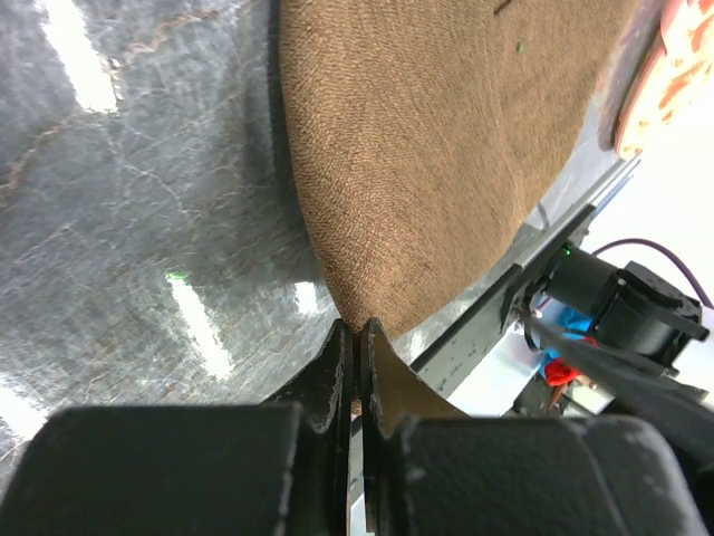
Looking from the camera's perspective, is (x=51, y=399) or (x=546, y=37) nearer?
(x=51, y=399)

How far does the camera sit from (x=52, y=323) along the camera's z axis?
0.349 feet

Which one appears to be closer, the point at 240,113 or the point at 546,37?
the point at 240,113

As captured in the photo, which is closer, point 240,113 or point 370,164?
point 240,113

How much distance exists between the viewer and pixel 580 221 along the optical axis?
498mm

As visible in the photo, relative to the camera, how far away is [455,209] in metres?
0.21

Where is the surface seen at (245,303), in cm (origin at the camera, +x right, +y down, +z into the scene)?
(-4.2, 1.2, 15.5)

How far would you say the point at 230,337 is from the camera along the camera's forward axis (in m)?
0.16

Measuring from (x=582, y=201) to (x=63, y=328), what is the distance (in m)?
0.51

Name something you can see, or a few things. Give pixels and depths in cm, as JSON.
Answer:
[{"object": "napkin", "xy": [424, 145], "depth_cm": 17.3}]

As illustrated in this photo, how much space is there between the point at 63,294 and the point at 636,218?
81.1 centimetres

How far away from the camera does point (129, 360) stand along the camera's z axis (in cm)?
12.9

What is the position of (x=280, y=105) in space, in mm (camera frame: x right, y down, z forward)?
(-24, -47, 125)

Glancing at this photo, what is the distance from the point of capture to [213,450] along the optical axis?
0.103 feet

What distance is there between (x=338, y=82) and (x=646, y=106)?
40.2 cm

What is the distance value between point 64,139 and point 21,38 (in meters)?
0.02

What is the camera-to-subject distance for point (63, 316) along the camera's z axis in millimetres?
107

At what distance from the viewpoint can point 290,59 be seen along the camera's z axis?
114mm
